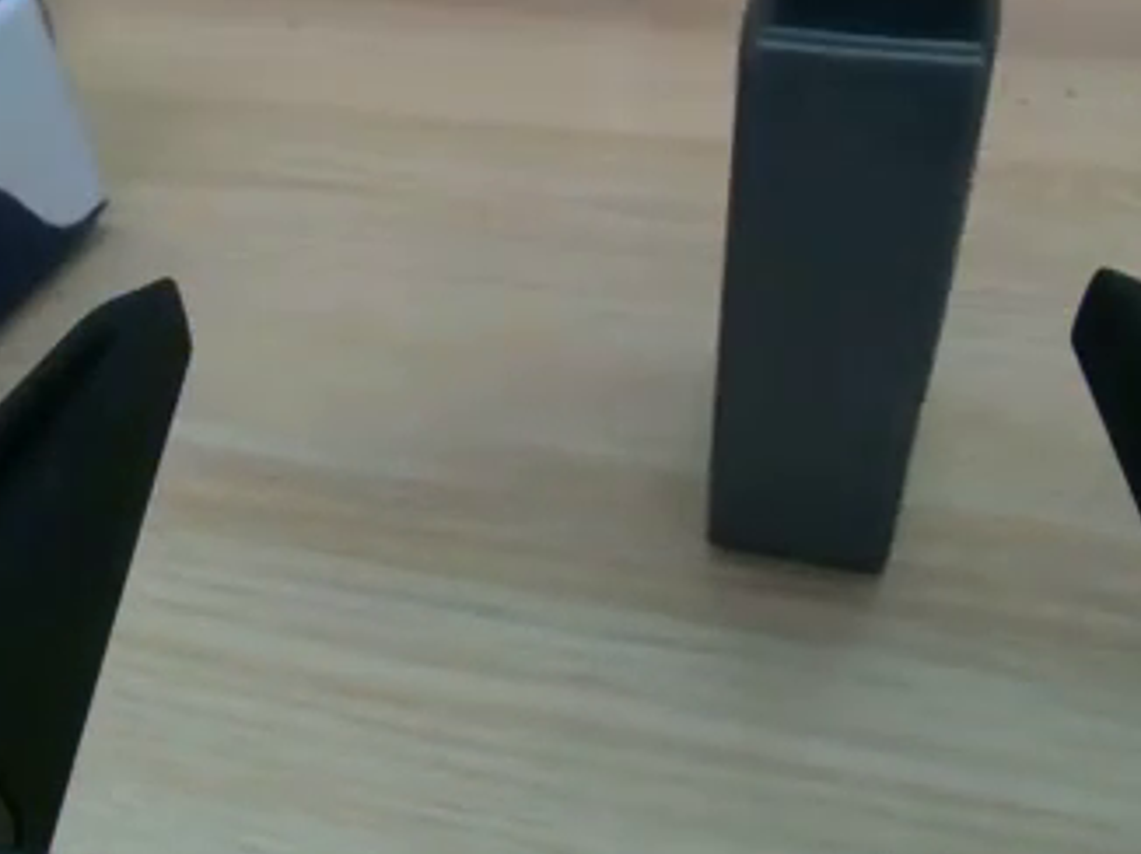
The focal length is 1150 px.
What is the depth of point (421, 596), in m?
0.21
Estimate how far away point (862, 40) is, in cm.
15.5
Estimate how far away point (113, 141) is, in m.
0.36
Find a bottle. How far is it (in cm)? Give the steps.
Location: (855, 257)
Endpoints: (735, 120), (974, 157)
Span in pixels = sqrt((974 - 735)**2 + (157 - 120)**2) = 242 px
True span ~ 3.4 cm
Depth = focal length * true span / span in pixels = 1150 * 3.4 / 242 = 16.2 cm
